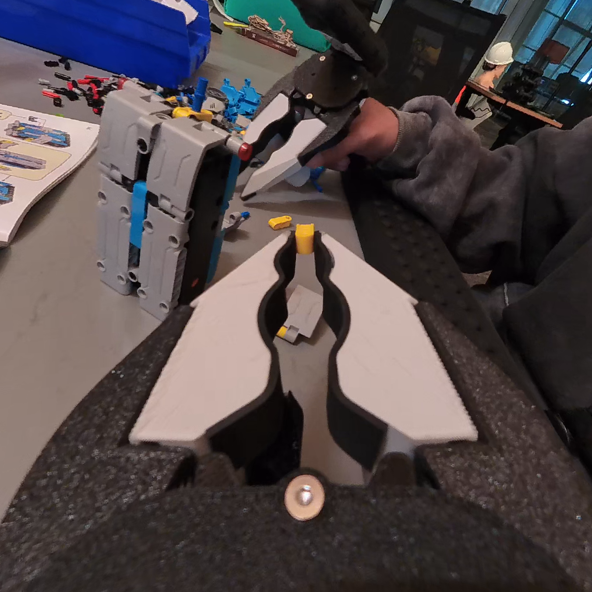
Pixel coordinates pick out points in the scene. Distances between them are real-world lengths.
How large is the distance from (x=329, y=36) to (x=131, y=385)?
12.44 inches

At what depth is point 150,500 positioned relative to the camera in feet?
0.179

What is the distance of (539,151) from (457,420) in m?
0.433

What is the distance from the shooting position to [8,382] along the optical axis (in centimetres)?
17.1

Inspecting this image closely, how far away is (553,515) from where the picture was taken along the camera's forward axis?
54 millimetres

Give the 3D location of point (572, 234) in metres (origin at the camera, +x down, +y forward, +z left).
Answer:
(-0.060, 0.319, -0.263)

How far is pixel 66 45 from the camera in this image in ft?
1.484

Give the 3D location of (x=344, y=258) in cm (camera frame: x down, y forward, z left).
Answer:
(-1.3, 11.5, -1.6)

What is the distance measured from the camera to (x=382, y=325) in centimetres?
8.8

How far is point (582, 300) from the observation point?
0.281m

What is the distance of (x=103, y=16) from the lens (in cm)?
42.5

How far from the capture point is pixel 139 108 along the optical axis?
0.516 feet

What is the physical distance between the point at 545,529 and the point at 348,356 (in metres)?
0.042

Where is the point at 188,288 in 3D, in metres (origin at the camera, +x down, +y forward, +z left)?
(-0.006, 0.216, 0.064)

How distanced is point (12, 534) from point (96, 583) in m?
0.018

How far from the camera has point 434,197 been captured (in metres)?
0.388

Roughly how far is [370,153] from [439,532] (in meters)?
0.389

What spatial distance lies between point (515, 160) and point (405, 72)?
3.801 ft
